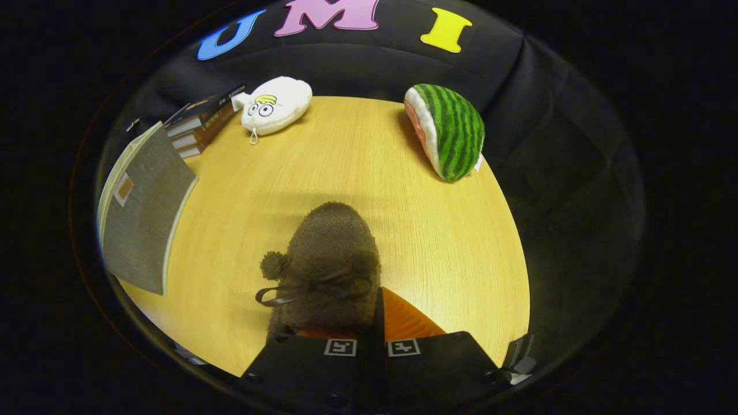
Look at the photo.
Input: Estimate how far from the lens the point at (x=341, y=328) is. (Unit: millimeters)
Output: 87 millimeters
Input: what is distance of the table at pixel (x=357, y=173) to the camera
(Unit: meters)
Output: 0.303 meters
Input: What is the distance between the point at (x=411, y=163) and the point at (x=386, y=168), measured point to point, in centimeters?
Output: 5.6 centimeters
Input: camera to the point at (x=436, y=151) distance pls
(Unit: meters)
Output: 0.282 meters
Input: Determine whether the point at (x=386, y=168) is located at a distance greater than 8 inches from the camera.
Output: yes
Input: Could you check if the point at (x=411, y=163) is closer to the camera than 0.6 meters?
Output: yes
